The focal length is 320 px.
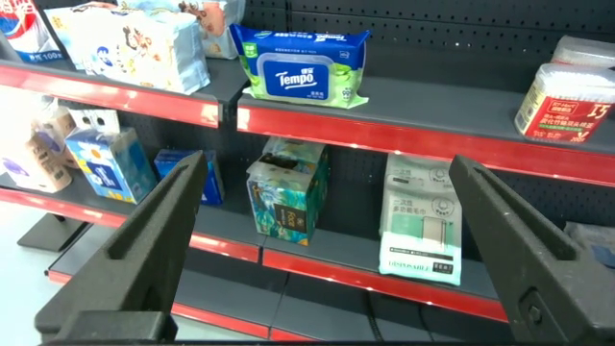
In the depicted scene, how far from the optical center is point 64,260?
104.9 centimetres

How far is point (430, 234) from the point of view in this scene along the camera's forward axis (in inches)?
27.34

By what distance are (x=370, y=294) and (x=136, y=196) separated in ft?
2.429

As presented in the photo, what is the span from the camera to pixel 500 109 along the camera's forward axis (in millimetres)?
474

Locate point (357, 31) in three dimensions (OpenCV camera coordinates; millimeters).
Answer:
(103, -296, 640)

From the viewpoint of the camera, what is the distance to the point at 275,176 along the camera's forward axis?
0.637 m

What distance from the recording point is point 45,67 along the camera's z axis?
1.771 ft

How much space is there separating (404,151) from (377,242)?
0.363 metres

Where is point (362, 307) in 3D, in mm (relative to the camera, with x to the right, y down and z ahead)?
(173, 400, 983)

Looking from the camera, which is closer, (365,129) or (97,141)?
(365,129)

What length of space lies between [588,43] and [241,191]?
2.454 ft

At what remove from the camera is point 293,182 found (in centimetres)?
63.1

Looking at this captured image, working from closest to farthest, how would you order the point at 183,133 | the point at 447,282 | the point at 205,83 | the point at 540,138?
the point at 540,138 < the point at 205,83 < the point at 447,282 < the point at 183,133

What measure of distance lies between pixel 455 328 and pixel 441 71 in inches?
30.77

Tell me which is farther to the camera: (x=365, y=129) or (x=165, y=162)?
(x=165, y=162)

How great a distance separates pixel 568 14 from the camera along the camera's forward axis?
555mm

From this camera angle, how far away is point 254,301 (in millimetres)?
971

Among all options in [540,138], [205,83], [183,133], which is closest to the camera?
[540,138]

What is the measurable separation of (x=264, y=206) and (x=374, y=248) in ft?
0.905

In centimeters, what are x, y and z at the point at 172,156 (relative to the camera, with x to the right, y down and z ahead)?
(-33.2, -5.4, 78.2)

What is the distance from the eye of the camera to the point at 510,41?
59.7 cm

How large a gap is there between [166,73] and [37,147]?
55.8cm
